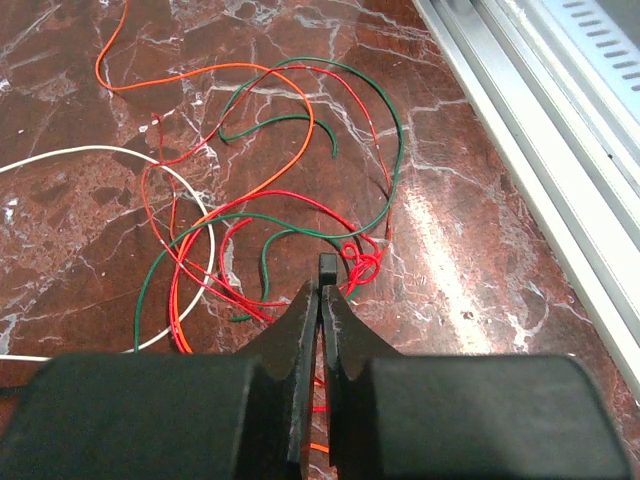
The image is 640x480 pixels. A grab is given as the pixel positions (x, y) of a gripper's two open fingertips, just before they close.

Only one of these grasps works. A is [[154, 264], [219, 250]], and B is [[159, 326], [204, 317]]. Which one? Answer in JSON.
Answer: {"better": "B", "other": "slips"}

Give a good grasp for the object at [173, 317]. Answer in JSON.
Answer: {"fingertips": [[154, 299], [222, 286]]}

